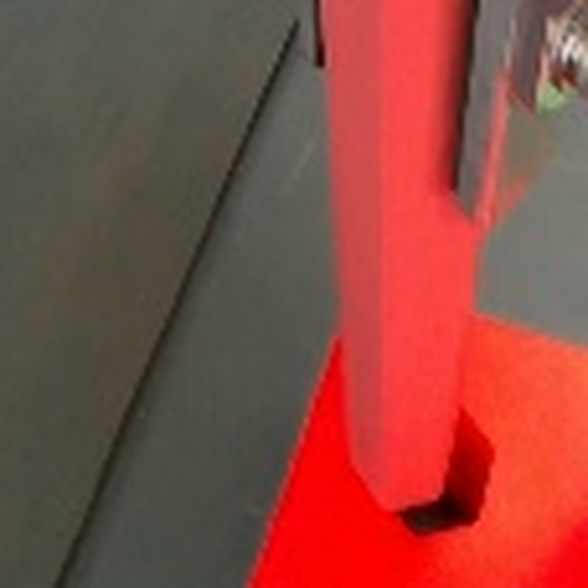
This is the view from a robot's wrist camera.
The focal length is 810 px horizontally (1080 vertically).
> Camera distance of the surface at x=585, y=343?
Its depth is about 31.0cm.
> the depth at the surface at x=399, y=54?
12.1cm.
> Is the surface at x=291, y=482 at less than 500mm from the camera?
Yes
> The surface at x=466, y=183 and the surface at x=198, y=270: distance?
About 22.6cm, straight-line.
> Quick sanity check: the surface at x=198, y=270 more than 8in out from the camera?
Yes
